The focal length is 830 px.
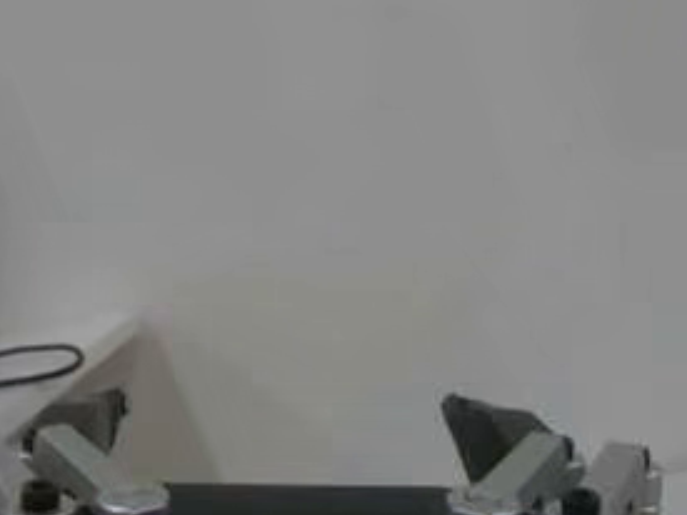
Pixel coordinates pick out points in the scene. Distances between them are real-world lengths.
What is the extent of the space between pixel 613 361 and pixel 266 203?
29.7cm

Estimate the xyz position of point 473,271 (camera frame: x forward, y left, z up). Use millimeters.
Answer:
(667, -100, -10)

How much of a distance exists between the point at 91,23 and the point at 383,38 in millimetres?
254

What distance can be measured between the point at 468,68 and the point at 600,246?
0.17 meters

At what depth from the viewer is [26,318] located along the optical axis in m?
0.73

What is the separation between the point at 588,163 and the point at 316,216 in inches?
8.42

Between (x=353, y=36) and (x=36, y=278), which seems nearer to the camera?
(x=353, y=36)

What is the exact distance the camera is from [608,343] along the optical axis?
25.93 inches

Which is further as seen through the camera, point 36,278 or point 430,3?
point 36,278

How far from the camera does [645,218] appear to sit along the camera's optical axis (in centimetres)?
64.5

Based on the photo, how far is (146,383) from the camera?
0.72 m

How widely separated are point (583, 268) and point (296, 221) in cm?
22.7

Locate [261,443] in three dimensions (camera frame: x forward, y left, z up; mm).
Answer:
(708, 72, -158)

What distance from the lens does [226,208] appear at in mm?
690

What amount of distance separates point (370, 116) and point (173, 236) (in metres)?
0.20

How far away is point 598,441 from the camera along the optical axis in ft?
2.19

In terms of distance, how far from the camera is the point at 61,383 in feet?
1.75

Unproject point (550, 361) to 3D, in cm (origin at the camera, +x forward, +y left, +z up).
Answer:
(66.6, -15.9, -8.0)

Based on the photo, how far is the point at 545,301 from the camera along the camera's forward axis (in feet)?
2.17

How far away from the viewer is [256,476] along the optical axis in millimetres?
711
